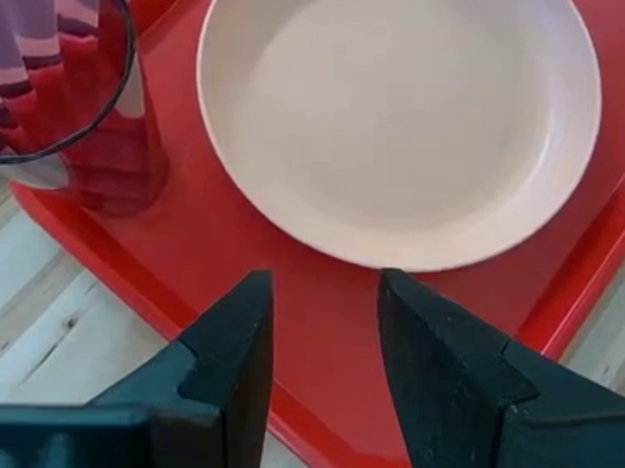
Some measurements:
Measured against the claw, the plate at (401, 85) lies right.
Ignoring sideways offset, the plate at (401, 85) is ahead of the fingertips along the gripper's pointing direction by 27.7 centimeters.
